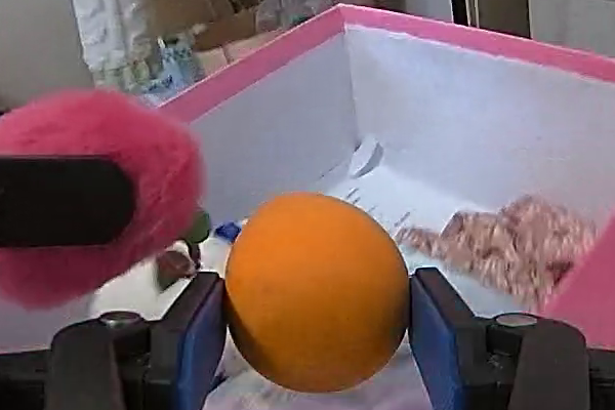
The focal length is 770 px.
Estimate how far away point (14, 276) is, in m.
0.15
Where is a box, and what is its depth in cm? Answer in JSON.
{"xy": [406, 118], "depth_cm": 42.3}
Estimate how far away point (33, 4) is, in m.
1.58
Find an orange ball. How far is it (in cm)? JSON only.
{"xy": [315, 276], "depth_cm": 12.9}
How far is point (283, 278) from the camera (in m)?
0.13
